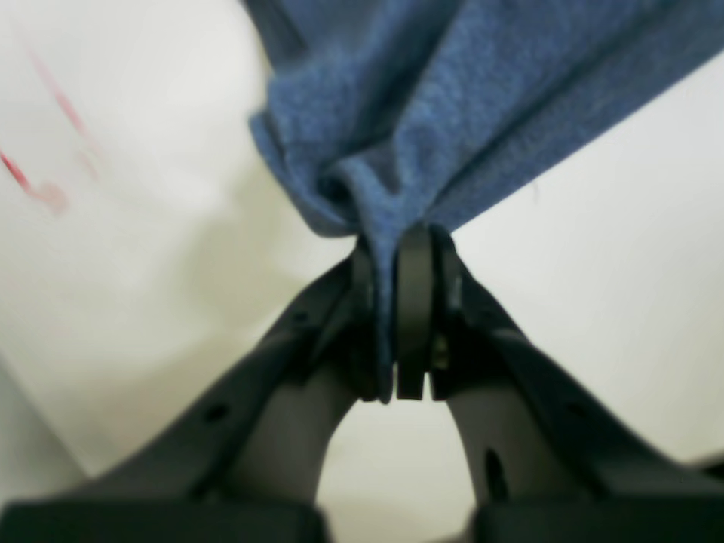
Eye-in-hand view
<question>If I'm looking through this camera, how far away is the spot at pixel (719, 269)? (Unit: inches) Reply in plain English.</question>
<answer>The spot at pixel (719, 269) has a depth from the camera of 6.8 inches.</answer>
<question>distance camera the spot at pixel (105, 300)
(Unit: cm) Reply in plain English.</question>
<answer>From where the picture was taken, the spot at pixel (105, 300) is about 33.8 centimeters away.</answer>
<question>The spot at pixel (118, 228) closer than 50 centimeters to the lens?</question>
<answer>Yes.</answer>
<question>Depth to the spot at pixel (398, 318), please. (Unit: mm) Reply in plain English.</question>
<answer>The distance from the camera to the spot at pixel (398, 318) is 91 millimeters.</answer>
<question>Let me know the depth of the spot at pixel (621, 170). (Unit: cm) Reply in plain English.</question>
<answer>The z-distance from the camera to the spot at pixel (621, 170) is 18.0 centimeters.</answer>
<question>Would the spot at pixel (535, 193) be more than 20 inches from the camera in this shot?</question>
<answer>No.</answer>
